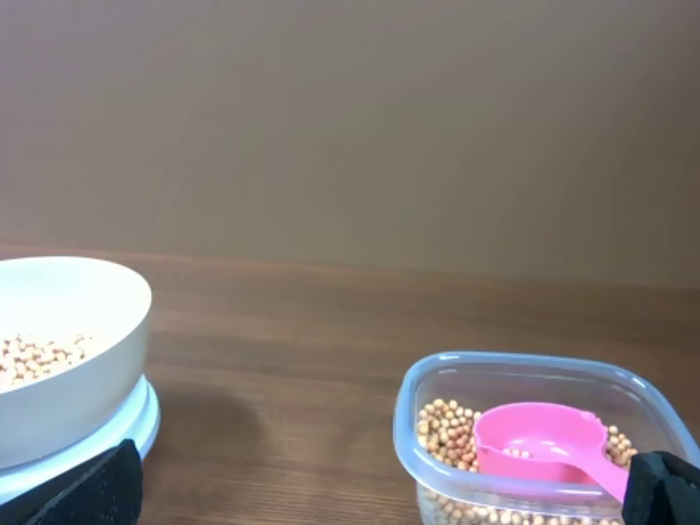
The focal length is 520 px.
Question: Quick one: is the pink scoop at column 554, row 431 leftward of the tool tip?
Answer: nope

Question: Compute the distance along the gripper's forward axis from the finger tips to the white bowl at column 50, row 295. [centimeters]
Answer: Around 25.7 cm to go.

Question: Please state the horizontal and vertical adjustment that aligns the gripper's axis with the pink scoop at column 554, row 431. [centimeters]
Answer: The in-plane displacement from the gripper axis to the pink scoop at column 554, row 431 amounts to 9.9 cm to the right and 14.3 cm down.

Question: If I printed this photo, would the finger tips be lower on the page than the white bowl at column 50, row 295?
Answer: Yep.

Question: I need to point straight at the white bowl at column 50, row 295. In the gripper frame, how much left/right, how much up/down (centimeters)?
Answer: Move 24.7 cm to the left and 8.7 cm down.

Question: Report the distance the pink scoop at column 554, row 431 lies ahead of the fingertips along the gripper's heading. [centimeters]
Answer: The pink scoop at column 554, row 431 is 18.1 cm ahead.

